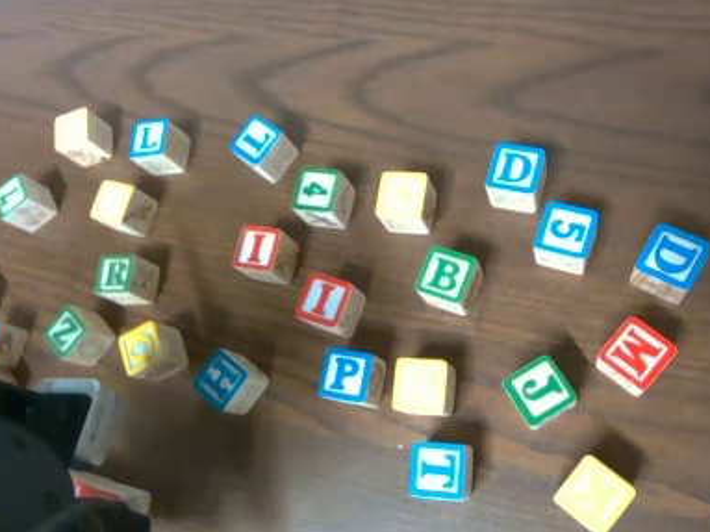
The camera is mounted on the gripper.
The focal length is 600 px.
(1) Cropping away the half of the image without the block seen at (x=638, y=354), which half would be kept, right or left?
Solution: right
(2) If objects were handed over in order from the top of the image to the bottom, which of the block seen at (x=638, y=354) or the yellow cube seen at (x=595, y=495) would be handed over first?
Solution: the block
